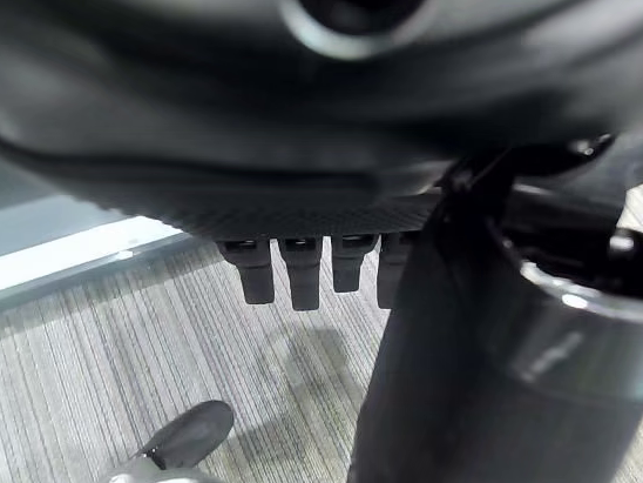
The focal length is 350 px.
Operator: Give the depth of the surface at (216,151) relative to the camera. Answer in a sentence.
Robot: The depth is 0.06 meters.
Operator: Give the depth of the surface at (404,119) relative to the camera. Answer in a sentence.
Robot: The depth is 0.05 meters.
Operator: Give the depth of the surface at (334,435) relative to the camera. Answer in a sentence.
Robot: The depth is 0.47 meters.
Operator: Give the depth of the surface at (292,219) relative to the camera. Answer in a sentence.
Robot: The depth is 0.08 meters.
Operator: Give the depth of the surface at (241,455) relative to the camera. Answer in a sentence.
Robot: The depth is 0.44 meters.
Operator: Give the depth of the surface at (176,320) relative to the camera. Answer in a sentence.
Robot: The depth is 0.49 meters.
